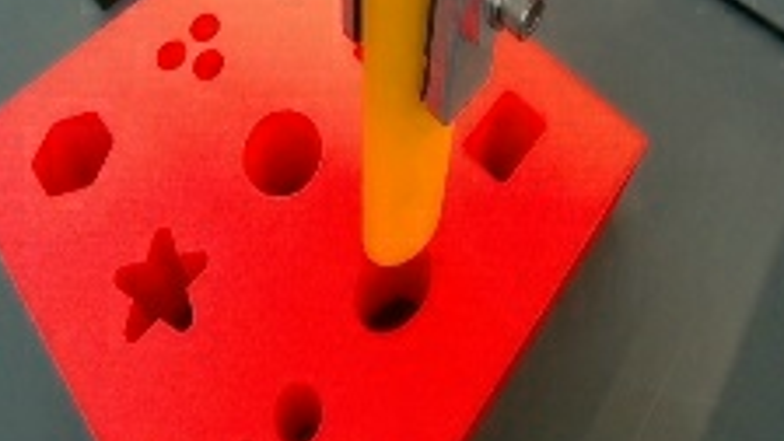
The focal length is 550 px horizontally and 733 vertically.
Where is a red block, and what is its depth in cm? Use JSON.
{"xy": [274, 407], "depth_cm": 19.9}
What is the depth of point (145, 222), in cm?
23.0
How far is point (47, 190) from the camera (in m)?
0.247
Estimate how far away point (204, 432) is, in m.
0.194
